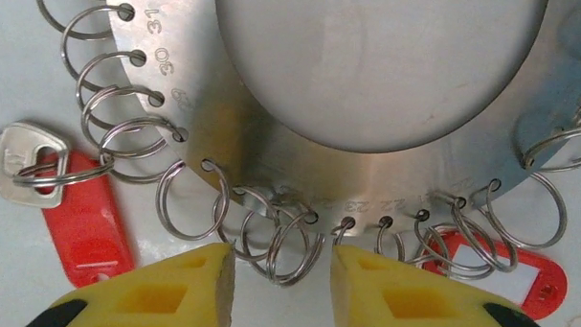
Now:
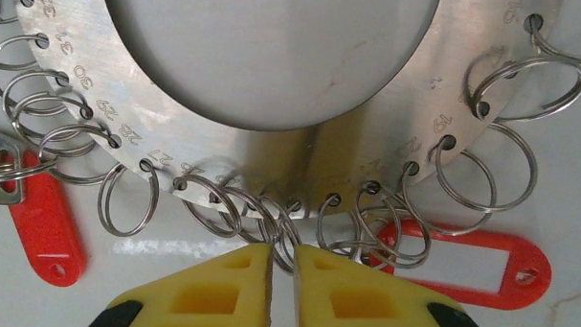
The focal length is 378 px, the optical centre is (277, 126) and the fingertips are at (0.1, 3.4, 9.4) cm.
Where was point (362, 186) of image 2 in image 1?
[414, 213]
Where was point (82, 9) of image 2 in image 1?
out of view
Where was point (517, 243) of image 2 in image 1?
[545, 262]
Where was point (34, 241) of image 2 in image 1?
[74, 247]
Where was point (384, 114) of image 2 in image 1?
[449, 153]
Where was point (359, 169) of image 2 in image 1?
[416, 198]
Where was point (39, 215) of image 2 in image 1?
[83, 218]
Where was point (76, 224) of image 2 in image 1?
[126, 230]
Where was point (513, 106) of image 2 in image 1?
[552, 160]
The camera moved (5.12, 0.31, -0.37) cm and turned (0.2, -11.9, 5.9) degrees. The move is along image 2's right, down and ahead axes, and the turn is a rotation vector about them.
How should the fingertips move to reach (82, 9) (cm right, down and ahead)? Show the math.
Match in image 1: out of view, so can't triangulate
Depth by eye: about 10.7 cm
Right of the camera = (x - centre x) * depth / focal length = (82 - 277) * 10.7 / 378 = -5.5 cm
Down from the camera = (y - centre y) * depth / focal length = (9 - 126) * 10.7 / 378 = -3.3 cm
Offset = (right, down, depth) - fingertips = (-5.5, -3.3, 10.7) - (0.1, 3.4, 9.4) = (-5.6, -6.7, 1.3) cm
Between the fingers? no
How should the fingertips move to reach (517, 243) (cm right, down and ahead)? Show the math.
Match in image 1: (545, 262)
Lens distortion: small
Without the rotation = (545, 262) rotated by (-0.2, 11.9, -5.9) degrees = (703, 253)
Shift in x = 703 - 517 = 186 px
Pixels from centre = 703 - 277 = 426 px
Depth = (focal length * move right - pixels from centre * move ahead) / shift = (378 * 5.12 - 426 * (-0.37)) / 186 = (1935.36 - (-157.62)) / 186 = 2092.98 / 186 = 11.3 cm
Right of the camera = (x - centre x) * depth / focal length = (517 - 277) * 11.3 / 378 = 7.2 cm
Down from the camera = (y - centre y) * depth / focal length = (243 - 126) * 11.3 / 378 = 3.5 cm
Offset = (right, down, depth) - fingertips = (7.2, 3.5, 11.3) - (0.1, 3.4, 9.4) = (7.1, 0.1, 1.9) cm
Between the fingers? no
